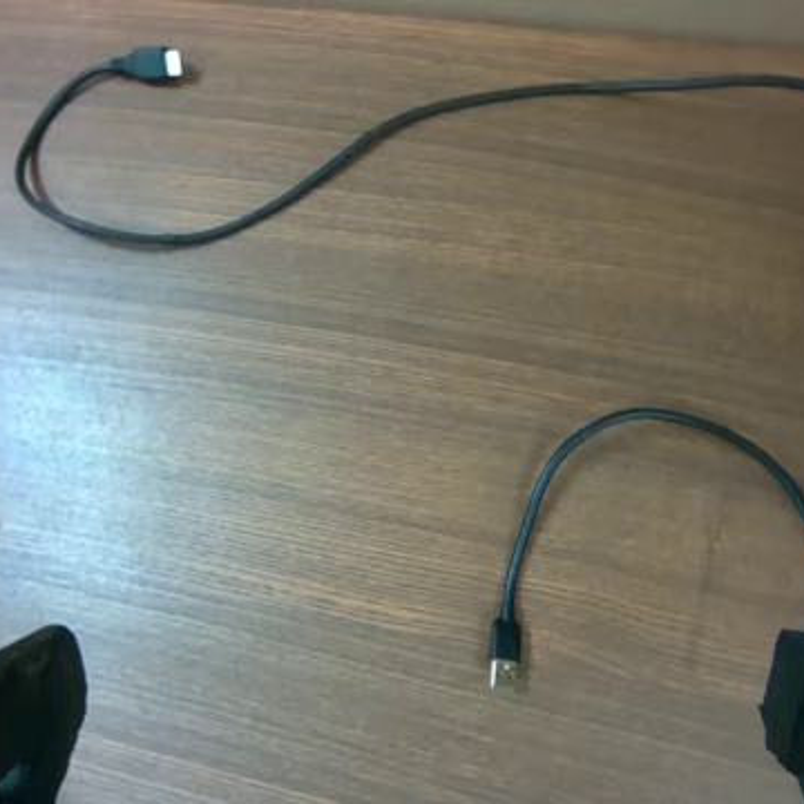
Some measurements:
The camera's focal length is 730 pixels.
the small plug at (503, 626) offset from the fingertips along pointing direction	8.0 inches
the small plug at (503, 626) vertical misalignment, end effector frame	6.9 inches down
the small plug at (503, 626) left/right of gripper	right
